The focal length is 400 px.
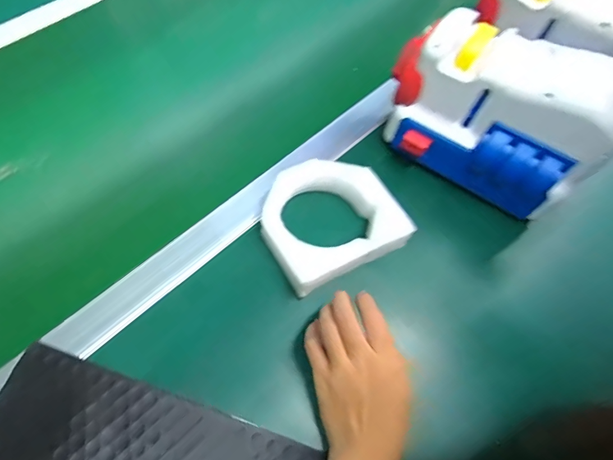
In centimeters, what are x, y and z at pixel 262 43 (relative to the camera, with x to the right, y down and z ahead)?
(-23.1, -95.0, 200.8)

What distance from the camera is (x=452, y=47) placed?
1.187 feet

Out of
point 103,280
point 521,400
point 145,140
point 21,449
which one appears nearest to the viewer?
point 21,449

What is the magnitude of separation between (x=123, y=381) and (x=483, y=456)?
1.304ft

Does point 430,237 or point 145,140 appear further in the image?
point 145,140

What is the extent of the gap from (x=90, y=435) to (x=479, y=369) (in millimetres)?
412

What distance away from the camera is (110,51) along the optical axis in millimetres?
1456

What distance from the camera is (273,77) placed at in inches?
82.46

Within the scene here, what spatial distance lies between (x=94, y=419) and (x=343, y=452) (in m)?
0.201

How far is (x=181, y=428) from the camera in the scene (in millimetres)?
316

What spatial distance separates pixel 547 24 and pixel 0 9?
0.979 m

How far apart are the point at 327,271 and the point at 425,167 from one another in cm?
18.7

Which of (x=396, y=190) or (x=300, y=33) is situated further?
(x=300, y=33)

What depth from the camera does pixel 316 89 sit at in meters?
2.064

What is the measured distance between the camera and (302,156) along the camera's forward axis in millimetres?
578

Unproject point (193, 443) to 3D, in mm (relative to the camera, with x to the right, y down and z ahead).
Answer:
(-92, 172, 313)

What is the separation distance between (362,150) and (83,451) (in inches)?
15.95

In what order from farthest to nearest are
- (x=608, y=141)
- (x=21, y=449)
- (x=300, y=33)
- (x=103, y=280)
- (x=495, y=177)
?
(x=300, y=33) > (x=103, y=280) > (x=495, y=177) > (x=608, y=141) > (x=21, y=449)

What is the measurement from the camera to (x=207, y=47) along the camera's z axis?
6.024 feet

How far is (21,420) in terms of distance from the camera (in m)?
0.303

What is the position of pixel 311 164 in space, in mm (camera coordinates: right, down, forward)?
(3, -68, 411)

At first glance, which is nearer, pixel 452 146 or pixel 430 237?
pixel 452 146

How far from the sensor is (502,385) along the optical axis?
474mm
